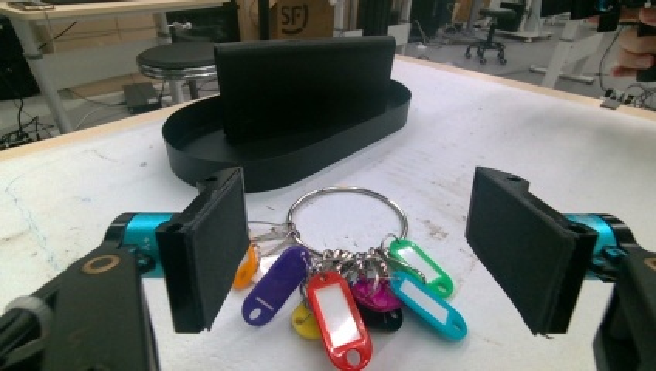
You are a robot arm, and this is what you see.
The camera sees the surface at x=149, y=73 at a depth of 1.03 m.
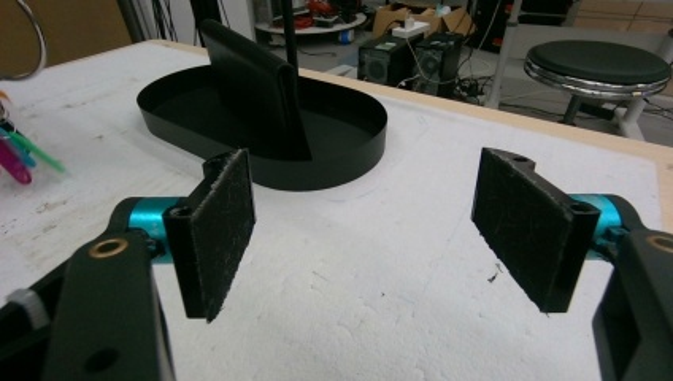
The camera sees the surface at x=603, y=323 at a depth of 0.07 m.
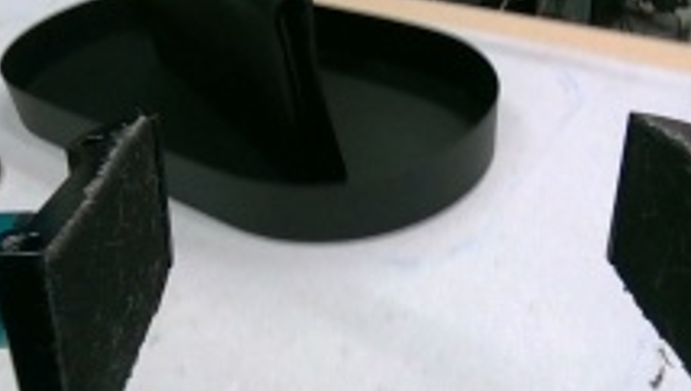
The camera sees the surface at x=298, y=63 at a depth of 0.27 m.
